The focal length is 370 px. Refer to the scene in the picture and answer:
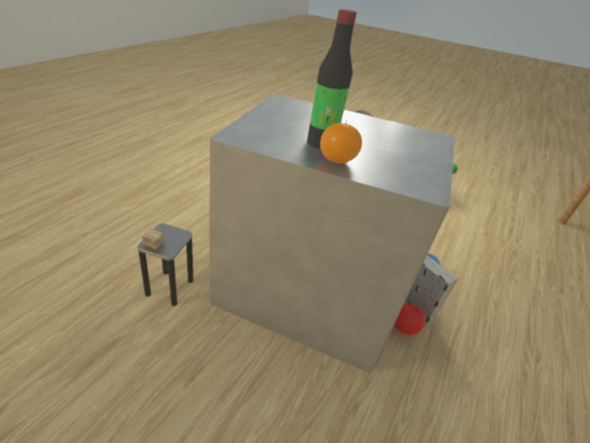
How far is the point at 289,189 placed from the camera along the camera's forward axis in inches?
27.47

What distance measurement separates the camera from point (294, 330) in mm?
910

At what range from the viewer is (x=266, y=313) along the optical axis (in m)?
0.915

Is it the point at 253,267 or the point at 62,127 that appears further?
the point at 62,127

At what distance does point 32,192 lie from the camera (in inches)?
49.05

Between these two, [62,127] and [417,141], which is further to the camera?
[62,127]

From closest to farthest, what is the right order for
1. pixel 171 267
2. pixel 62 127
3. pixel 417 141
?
1. pixel 417 141
2. pixel 171 267
3. pixel 62 127

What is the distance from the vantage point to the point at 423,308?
40.28 inches

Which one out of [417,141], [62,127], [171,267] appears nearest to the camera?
[417,141]

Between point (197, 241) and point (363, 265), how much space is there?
0.624 m

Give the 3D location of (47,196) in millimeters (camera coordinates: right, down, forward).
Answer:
(-872, -88, 1243)

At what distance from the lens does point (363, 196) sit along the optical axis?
654 millimetres

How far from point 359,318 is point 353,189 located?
12.18 inches

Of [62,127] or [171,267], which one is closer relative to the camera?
[171,267]

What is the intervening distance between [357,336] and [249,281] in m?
0.271

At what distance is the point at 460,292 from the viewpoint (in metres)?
1.165

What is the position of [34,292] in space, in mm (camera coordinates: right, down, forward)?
(-683, 186, 921)

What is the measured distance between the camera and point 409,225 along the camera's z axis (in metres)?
0.653

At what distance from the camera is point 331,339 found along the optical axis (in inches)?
34.68

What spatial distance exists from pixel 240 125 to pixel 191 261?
0.409 meters

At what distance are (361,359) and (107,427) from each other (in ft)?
1.824

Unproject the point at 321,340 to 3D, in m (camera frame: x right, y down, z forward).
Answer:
(0.062, 0.283, 0.895)

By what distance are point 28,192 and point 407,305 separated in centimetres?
129.8
